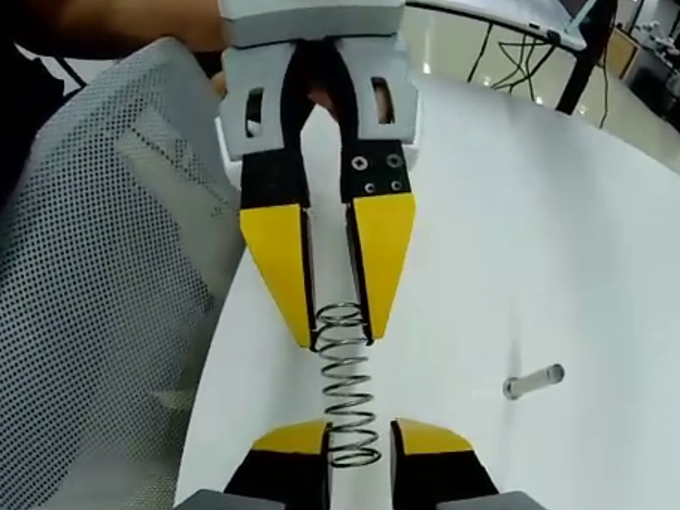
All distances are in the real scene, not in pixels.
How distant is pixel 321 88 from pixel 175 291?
191 millimetres

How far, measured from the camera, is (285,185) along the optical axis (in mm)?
116

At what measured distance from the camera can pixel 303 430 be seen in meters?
0.094

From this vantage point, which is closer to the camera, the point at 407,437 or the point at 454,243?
the point at 407,437

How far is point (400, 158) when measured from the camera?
11.6 cm

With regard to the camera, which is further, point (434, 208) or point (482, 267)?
point (434, 208)

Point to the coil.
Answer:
(348, 388)

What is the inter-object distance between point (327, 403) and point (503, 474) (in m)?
0.135

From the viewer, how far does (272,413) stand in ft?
0.609

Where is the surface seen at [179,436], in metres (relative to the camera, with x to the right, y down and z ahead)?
(-0.149, 0.161, 0.227)

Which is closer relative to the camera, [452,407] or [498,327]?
[452,407]

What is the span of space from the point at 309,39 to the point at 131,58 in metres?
0.147

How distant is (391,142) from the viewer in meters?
0.117

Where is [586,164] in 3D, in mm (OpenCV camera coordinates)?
(335, -135, 326)

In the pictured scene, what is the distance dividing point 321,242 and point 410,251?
7.2 centimetres

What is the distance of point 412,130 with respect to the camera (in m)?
0.117

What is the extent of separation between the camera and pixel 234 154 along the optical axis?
11.9 cm

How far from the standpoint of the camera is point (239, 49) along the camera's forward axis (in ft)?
0.379
